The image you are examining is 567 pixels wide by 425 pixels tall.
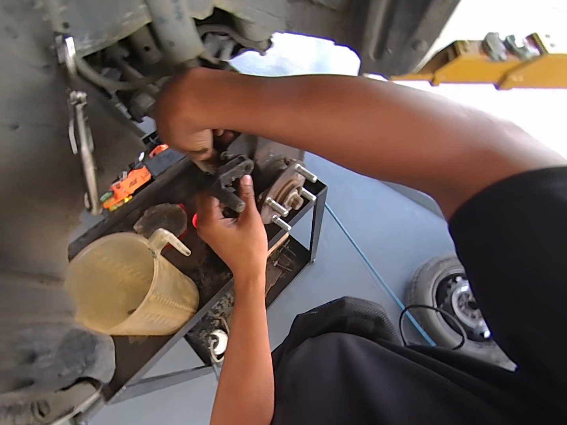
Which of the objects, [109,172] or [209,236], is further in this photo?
[109,172]

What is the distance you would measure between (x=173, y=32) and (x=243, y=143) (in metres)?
0.15

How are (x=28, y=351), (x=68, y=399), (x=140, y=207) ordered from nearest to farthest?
1. (x=68, y=399)
2. (x=28, y=351)
3. (x=140, y=207)

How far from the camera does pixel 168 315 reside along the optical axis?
562 mm

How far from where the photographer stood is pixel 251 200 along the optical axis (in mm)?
349

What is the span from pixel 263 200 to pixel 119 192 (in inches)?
69.65

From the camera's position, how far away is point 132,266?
2.123ft

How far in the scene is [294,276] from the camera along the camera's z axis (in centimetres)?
153.3

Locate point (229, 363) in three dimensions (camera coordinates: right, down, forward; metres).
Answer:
(-0.072, 0.200, 0.334)

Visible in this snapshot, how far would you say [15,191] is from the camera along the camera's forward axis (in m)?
0.35

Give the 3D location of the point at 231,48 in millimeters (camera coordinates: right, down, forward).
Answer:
(-136, -431, 661)

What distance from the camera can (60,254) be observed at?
0.42m

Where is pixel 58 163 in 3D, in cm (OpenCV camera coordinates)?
(-36.3, -7.9, 40.7)

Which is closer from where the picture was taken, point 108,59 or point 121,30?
point 121,30

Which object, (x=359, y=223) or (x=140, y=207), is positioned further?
(x=359, y=223)

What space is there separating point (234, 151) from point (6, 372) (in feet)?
1.05

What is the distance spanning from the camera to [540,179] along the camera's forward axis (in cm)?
15.6

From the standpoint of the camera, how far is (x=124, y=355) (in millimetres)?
679

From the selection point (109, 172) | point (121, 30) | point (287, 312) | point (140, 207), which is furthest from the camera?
point (287, 312)

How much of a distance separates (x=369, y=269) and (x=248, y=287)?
0.95 meters

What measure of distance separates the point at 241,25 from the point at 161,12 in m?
0.35

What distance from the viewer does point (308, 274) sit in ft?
5.11

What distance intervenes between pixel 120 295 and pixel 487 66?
1074 millimetres
